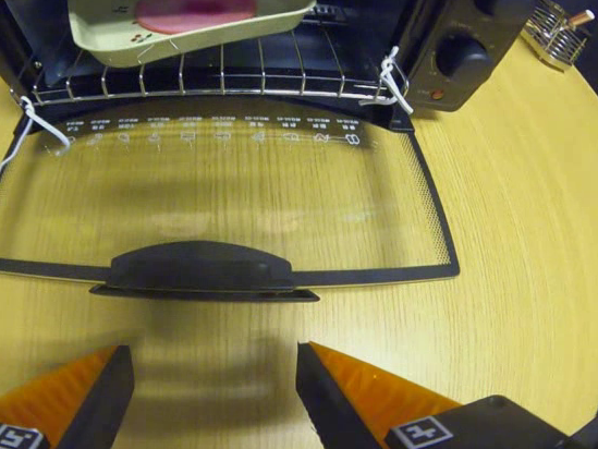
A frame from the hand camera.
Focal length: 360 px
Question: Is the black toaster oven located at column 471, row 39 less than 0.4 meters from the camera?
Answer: yes

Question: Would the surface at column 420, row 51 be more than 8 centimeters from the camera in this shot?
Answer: yes

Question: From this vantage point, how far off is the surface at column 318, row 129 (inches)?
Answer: 9.5

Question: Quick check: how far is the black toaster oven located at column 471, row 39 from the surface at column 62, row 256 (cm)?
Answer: 29.2

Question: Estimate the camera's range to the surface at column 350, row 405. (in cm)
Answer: 10.1

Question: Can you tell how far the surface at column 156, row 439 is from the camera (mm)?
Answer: 149

